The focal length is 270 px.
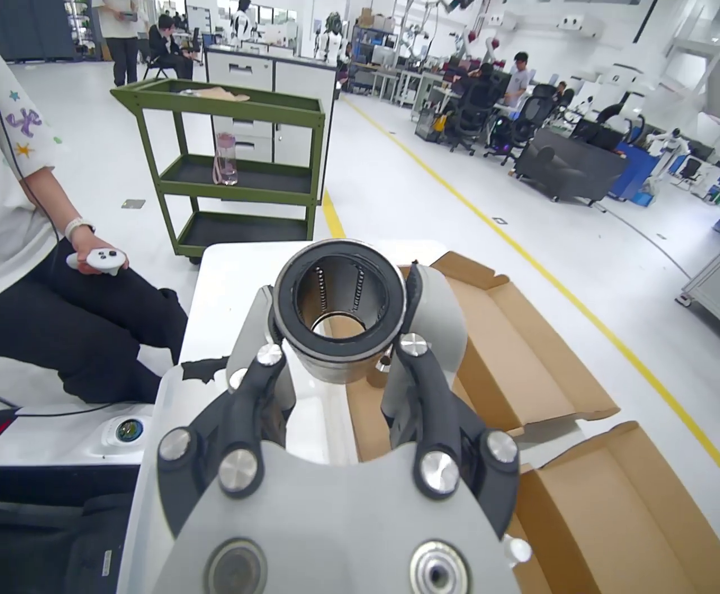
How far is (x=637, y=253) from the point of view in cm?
225.4

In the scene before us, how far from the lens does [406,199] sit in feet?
7.34

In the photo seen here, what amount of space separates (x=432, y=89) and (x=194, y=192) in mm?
3761

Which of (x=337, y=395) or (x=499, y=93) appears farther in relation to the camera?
(x=499, y=93)

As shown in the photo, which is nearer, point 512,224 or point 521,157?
point 512,224

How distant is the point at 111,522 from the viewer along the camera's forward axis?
1.561 feet

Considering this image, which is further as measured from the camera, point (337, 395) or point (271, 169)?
point (271, 169)

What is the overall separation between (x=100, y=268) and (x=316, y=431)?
53.9 cm

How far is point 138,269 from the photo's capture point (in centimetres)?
126.7

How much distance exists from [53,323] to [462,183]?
307.1cm

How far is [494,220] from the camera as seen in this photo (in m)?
2.23

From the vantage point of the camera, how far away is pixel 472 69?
315.0 centimetres

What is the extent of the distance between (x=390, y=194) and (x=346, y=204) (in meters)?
0.47

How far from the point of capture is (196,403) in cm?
33.6

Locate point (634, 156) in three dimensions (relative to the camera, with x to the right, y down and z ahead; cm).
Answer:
(341.9, -155.7, 290.5)

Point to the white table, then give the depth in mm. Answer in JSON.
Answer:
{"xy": [236, 281], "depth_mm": 535}

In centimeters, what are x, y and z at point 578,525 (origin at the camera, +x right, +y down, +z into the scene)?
(24.1, 25.3, 25.1)

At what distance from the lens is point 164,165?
6.711 feet

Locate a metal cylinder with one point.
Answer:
(332, 365)
